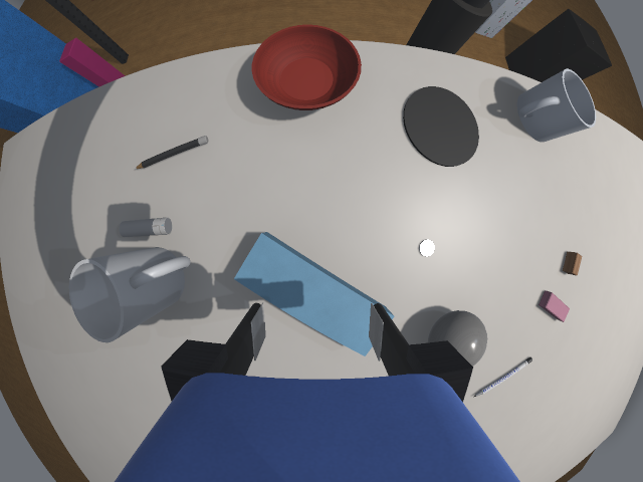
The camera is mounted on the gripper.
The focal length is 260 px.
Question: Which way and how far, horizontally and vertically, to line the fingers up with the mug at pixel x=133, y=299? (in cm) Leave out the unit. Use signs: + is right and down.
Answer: (-14.1, -0.4)

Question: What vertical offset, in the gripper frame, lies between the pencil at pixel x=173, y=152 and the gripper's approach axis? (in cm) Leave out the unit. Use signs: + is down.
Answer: -13.5

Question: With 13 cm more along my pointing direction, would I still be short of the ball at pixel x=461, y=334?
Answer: No

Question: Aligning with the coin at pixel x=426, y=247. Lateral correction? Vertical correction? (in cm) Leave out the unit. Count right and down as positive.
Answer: (11.6, -3.1)

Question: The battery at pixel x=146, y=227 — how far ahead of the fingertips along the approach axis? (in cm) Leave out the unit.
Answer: 8.5

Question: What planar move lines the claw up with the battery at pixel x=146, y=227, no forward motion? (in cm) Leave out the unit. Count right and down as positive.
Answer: (-18.0, -5.5)

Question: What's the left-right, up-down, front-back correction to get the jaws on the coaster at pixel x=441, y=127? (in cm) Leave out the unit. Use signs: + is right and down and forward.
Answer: (13.9, -16.6, 11.3)

